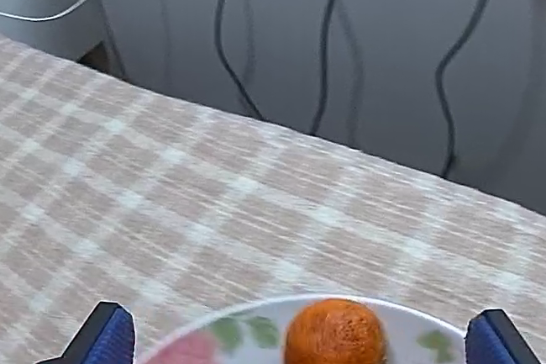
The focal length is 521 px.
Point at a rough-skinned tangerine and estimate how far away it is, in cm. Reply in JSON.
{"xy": [334, 351], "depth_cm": 15.9}
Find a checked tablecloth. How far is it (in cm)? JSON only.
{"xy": [208, 193], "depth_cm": 27.5}
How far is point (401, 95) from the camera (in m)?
0.467
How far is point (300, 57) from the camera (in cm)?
49.6
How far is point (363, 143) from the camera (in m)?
0.531
